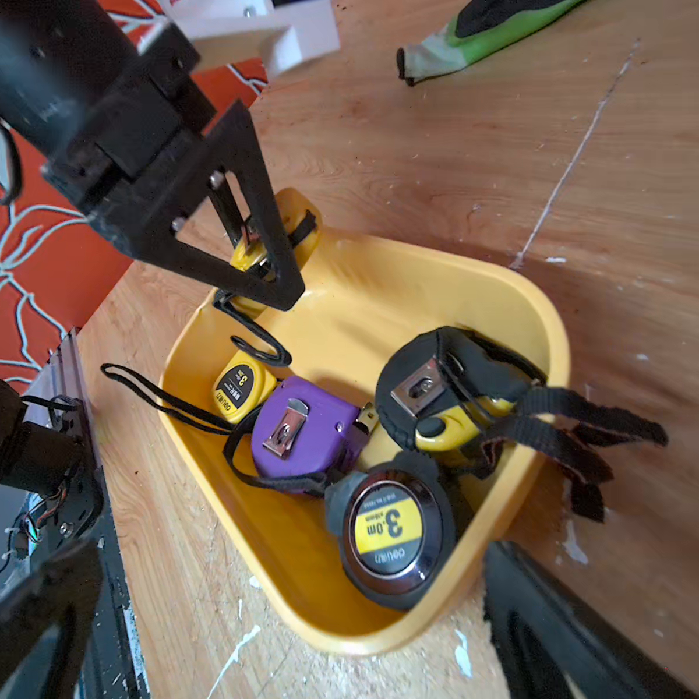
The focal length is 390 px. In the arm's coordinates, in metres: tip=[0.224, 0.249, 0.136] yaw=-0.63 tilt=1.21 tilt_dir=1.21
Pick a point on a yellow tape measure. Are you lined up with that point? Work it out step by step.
Yellow tape measure: pixel (247, 257)
Going straight down, the gripper lands at: (423, 603)
Error right in the image ≈ -0.045 m
Error up in the image ≈ 0.147 m
Image right, in the arm's axes = (cos(yaw), sin(yaw)) = (cos(-0.63), sin(-0.63)) = (0.808, -0.589)
Image up, in the arm's axes = (-sin(yaw), cos(yaw)) = (0.589, 0.808)
Move = error right × image right + error up × image up = -0.045 × (0.808, -0.589) + 0.147 × (0.589, 0.808) = (0.050, 0.145) m
Goal = tip + move = (0.224, 0.249) + (0.050, 0.145) = (0.274, 0.394) m
Distance to move = √(0.050² + 0.145²) = 0.153 m
Lined up (within 0.02 m)? 0.153 ≥ 0.02, so no
